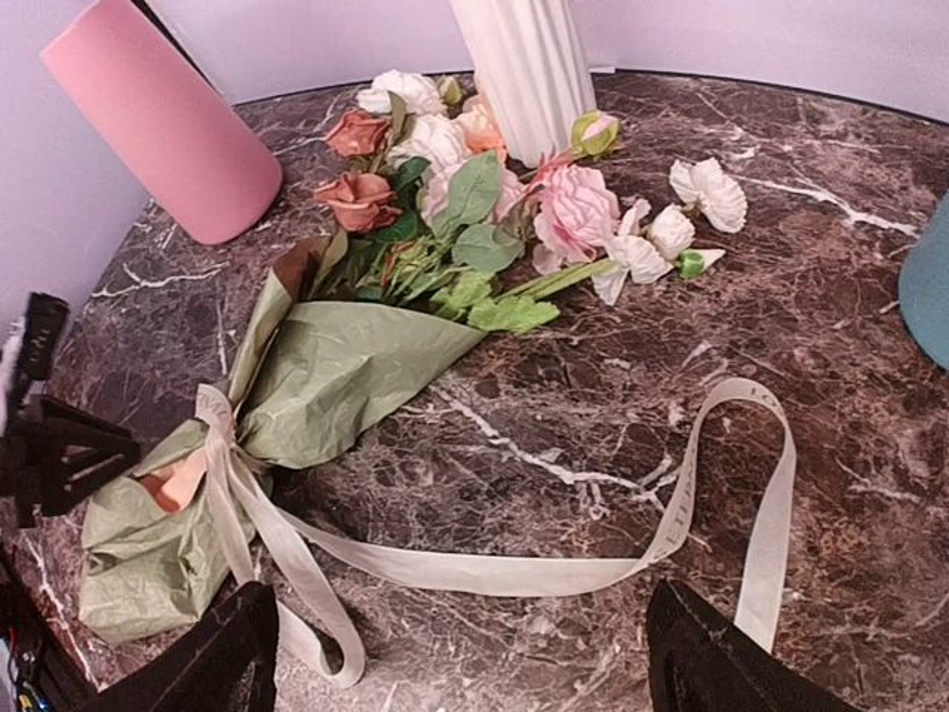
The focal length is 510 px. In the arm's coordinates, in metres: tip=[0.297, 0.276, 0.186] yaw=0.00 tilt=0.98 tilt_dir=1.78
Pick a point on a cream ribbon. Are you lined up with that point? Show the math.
Cream ribbon: at (420, 570)
Spot straight below the gripper: (564, 612)
Offset right in the image: about -0.082 m
Offset up in the image: about 0.027 m
Image right, in the arm's axes = (cos(yaw), sin(yaw)) = (cos(0.00), sin(0.00)) = (1.000, 0.000)
Image up, in the arm's axes = (-sin(yaw), cos(yaw)) = (0.000, 1.000)
Move = offset right * image right + offset up * image up = -0.082 * (1.000, 0.000) + 0.027 * (0.000, 1.000) = (-0.082, 0.027) m
Goal = tip + move = (0.297, 0.276) + (-0.082, 0.027) = (0.215, 0.303) m
Length of the move = sqrt((-0.082)^2 + 0.027^2) = 0.086 m
Lined up (within 0.02 m)? 0.086 >= 0.02, so no
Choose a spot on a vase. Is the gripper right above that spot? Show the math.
Vase: at (525, 48)
Spot straight below the gripper: (564, 612)
Offset right in the image: about 0.025 m, after correcting for the viewing angle (in raw pixels, the point is left of the landing spot)
Offset up in the image: about 0.314 m
Image right, in the arm's axes = (cos(yaw), sin(yaw)) = (cos(0.00), sin(0.00)) = (1.000, 0.000)
Image up, in the arm's axes = (-sin(yaw), cos(yaw)) = (0.000, 1.000)
Move = offset right * image right + offset up * image up = 0.025 * (1.000, 0.000) + 0.314 * (0.000, 1.000) = (0.025, 0.314) m
Goal = tip + move = (0.297, 0.276) + (0.025, 0.314) = (0.322, 0.590) m
Length of the move = sqrt(0.025^2 + 0.314^2) = 0.315 m
Lined up (within 0.02 m)? 0.315 >= 0.02, so no
